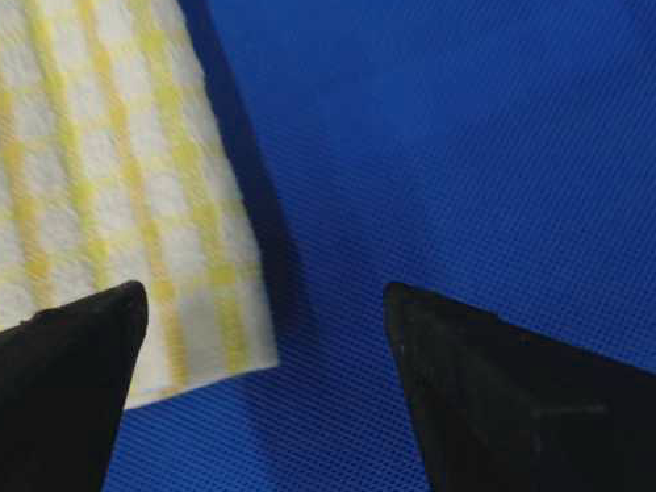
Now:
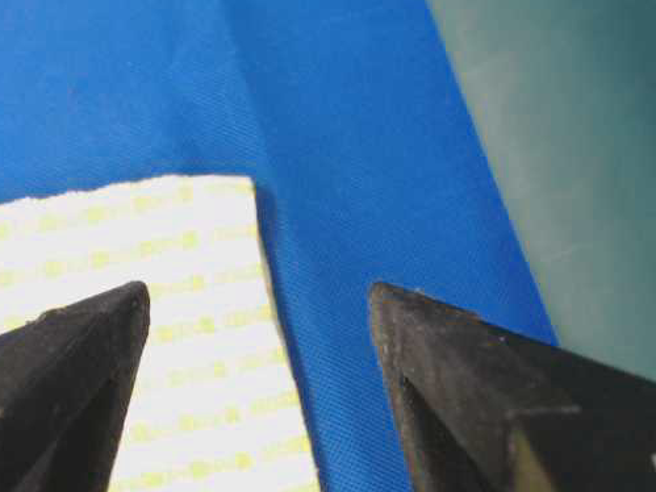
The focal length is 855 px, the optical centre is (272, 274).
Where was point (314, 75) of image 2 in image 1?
out of view
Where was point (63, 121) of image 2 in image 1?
out of view
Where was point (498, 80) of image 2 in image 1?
out of view
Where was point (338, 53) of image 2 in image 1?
out of view
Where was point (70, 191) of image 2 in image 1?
out of view
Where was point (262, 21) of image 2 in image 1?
out of view
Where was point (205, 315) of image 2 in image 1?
out of view
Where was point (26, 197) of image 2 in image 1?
out of view
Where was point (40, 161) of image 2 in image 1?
out of view
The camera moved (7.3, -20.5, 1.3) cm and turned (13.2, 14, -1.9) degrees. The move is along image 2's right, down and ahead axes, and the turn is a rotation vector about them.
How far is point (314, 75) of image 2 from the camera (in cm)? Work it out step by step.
Same point in image 1: out of view, so can't triangulate
Depth by eye ≈ 30.1 cm
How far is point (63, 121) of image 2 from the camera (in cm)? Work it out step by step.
Same point in image 1: out of view, so can't triangulate
Depth by eye ≈ 28.1 cm
